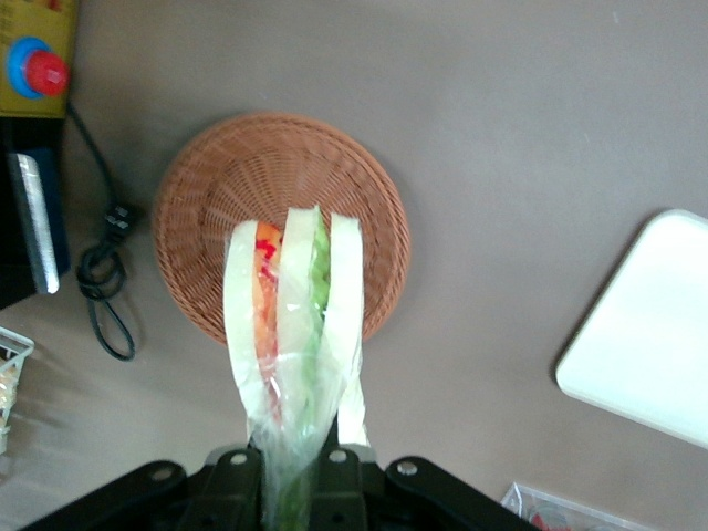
> How far away from the viewer does the sandwich located at [292, 332] sit in centimeters? Round it. Tell me briefly.
The sandwich located at [292, 332] sits 14 cm from the camera.
> Which one is closer to the lens, the spot at pixel [352, 418] or the spot at pixel [485, 251], in this image? Answer in a sentence.
Out of the spot at pixel [352, 418] and the spot at pixel [485, 251], closest to the camera is the spot at pixel [352, 418].
> Using depth, how far is the sandwich located at [292, 332] from the spot at pixel [31, 86] in centimeters? Round it. Answer in a sentence.
The distance from the sandwich located at [292, 332] to the spot at pixel [31, 86] is 47 cm.
> Work out whether the spot at pixel [31, 86] or the spot at pixel [264, 289] is the more distant one. Answer in a sentence.
Between the spot at pixel [31, 86] and the spot at pixel [264, 289], the greater distance from the camera belongs to the spot at pixel [31, 86].
> Could you estimate how far the spot at pixel [37, 435] is from the camera in centimeters? Round it. Answer in a sentence.
Measured from the camera, the spot at pixel [37, 435] is 66 cm away.
